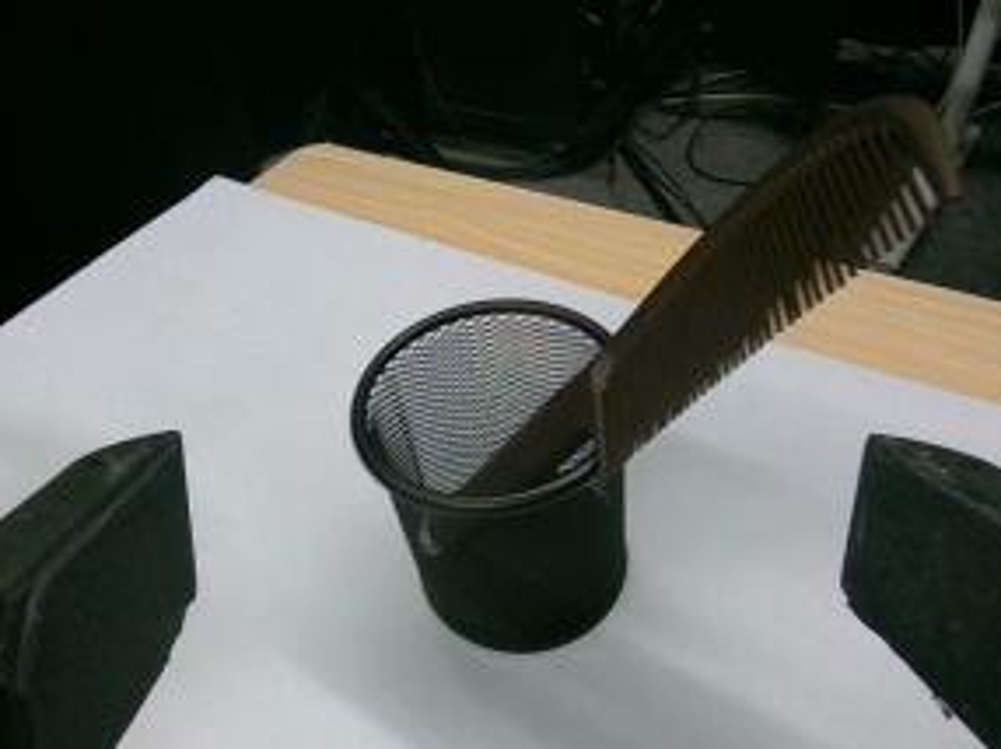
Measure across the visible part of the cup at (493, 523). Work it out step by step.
Real size: about 12.4 cm
Edges: (472, 306), (506, 648)
Apparent size = sqrt((506 - 472)^2 + (648 - 306)^2) = 344 px
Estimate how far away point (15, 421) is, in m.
0.415
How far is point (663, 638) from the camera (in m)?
0.276
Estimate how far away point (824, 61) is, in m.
1.505
